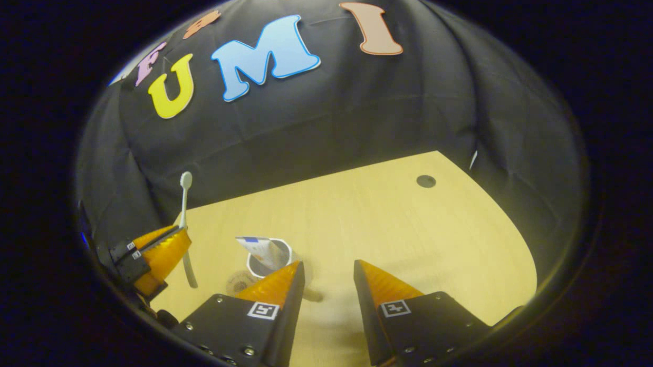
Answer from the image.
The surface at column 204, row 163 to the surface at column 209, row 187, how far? 13.0 centimetres
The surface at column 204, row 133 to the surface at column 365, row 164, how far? 65.4 centimetres
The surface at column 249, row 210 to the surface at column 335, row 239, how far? 31.2 centimetres
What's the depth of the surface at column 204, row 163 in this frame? 58.8 centimetres
